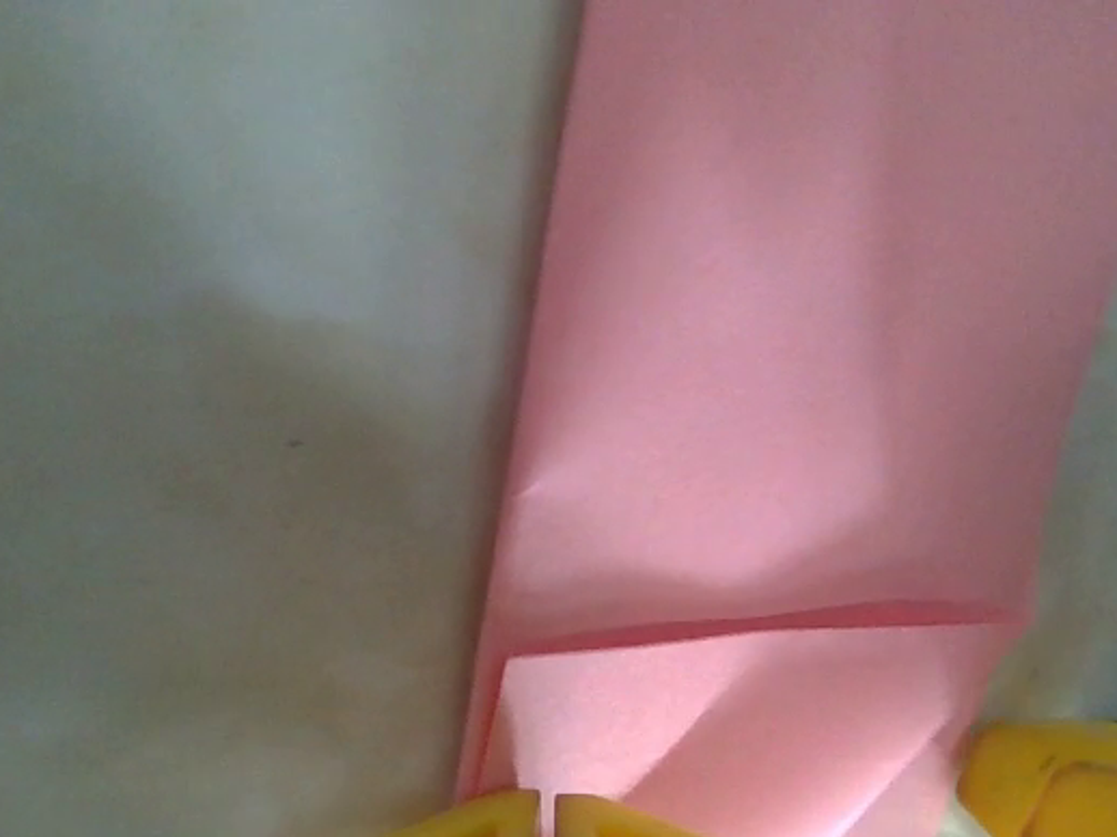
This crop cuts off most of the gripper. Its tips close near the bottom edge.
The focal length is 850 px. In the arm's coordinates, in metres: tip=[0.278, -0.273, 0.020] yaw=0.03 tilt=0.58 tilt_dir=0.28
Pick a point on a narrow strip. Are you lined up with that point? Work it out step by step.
Narrow strip: at (837, 324)
Where the gripper would land: (523, 807)
Error right in the image ≈ 0.042 m
Error up in the image ≈ 0.053 m
Image right, in the arm's axes = (cos(yaw), sin(yaw)) = (cos(0.03), sin(0.03)) = (1.000, 0.030)
Image up, in the arm's axes = (-sin(yaw), cos(yaw)) = (-0.030, 1.000)
Move = error right × image right + error up × image up = 0.042 × (1.000, 0.030) + 0.053 × (-0.030, 1.000) = (0.040, 0.054) m
New position = tip + move = (0.278, -0.273) + (0.040, 0.054) = (0.318, -0.219) m
Distance to move = √(0.040² + 0.054²) = 0.067 m
Lined up (within 0.02 m)? 0.067 ≥ 0.02, so no
